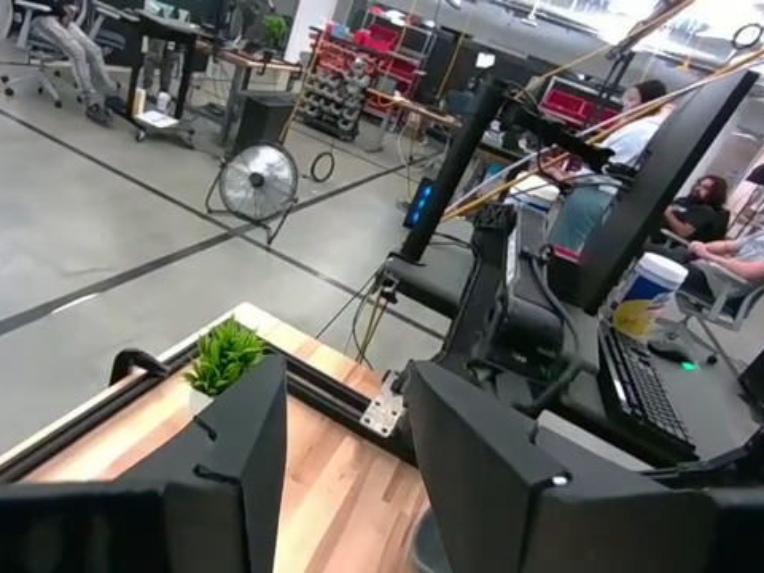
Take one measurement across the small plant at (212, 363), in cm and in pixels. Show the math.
Physical size: about 10.5 cm
Edge pixels: (189, 384), (251, 331)
Apparent size = sqrt((251 - 189)^2 + (384 - 331)^2) = 82 px
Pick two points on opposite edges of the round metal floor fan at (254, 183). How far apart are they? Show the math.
Physical size: about 54.3 cm
Edge pixels: (221, 166), (294, 204)
Apparent size = sqrt((294 - 221)^2 + (204 - 166)^2) = 82 px
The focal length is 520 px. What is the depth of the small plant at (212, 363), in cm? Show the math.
Distance = focal length * physical size / apparent size = 520 * 10.5 / 82 = 66.6 cm
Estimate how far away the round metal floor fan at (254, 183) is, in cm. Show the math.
Distance = focal length * physical size / apparent size = 520 * 54.3 / 82 = 344.3 cm
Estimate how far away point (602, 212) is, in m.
1.12
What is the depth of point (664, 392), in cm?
105.8
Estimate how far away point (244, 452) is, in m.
0.07
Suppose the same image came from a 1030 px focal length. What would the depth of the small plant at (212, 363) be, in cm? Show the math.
Distance = focal length * physical size / apparent size = 1030 * 10.5 / 82 = 131.9 cm
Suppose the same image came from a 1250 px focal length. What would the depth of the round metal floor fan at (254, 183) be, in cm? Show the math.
Distance = focal length * physical size / apparent size = 1250 * 54.3 / 82 = 827.7 cm
